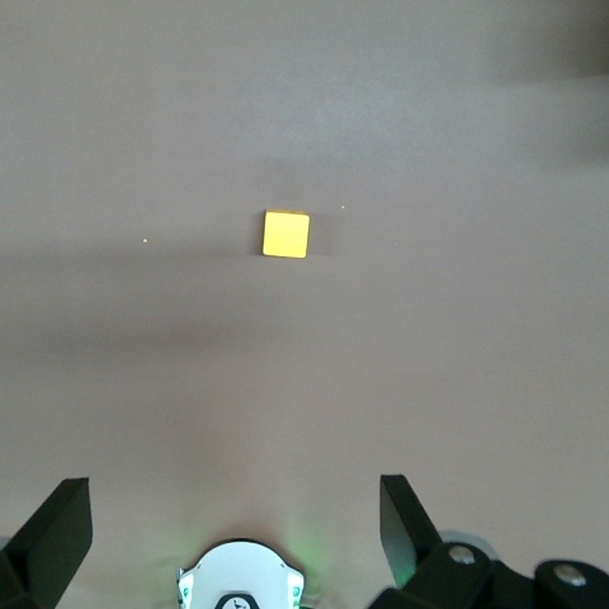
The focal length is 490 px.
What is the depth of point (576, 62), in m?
0.556
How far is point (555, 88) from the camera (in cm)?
56.3
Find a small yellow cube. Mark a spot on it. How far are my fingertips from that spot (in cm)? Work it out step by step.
Where the fingertips would meet: at (235, 485), depth ≈ 16.4 cm
Small yellow cube: at (286, 227), depth ≈ 56.6 cm
Forward = object depth - fingertip depth = 56.6 - 16.4 = 40.2 cm
Right of the fingertips ≈ 3.1 cm
Down from the fingertips ≈ -15.0 cm
Distance = sqrt(forward^2 + right^2 + down^2) = sqrt(40.2^2 + 3.1^2 + (-15.0)^2) = 43.0 cm
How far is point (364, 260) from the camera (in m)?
0.619
